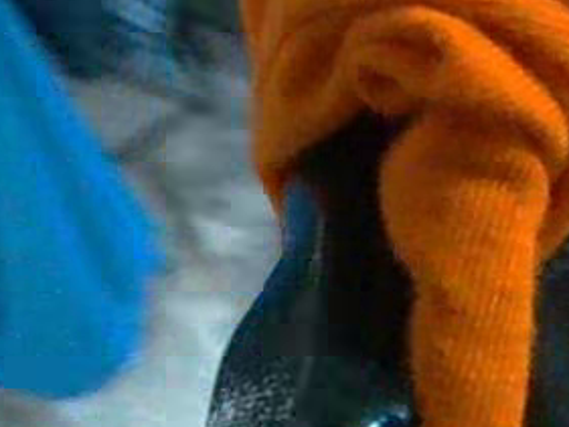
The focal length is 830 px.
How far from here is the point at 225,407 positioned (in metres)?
0.063

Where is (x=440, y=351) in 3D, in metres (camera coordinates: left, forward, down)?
(-0.011, 0.058, 0.010)

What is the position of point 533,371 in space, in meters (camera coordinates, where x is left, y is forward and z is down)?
(-0.018, 0.060, 0.012)

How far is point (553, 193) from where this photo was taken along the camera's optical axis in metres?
0.064

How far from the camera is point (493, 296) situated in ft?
0.189

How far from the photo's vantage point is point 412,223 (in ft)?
0.198

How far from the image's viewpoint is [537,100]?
5.9 centimetres

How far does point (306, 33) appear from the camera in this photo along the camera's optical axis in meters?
0.075

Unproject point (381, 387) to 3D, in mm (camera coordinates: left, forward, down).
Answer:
(-7, 58, 12)

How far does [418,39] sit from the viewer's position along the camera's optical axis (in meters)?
0.062

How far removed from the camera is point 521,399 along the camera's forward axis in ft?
0.189

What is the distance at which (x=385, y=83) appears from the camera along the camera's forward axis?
67 mm
